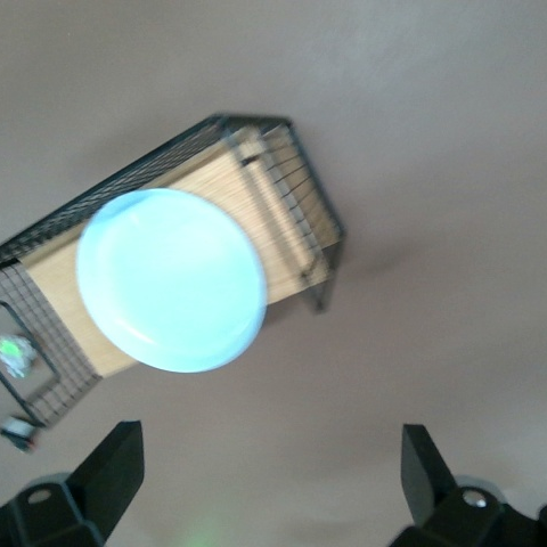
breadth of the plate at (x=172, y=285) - 0.182 m
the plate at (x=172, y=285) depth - 0.432 m
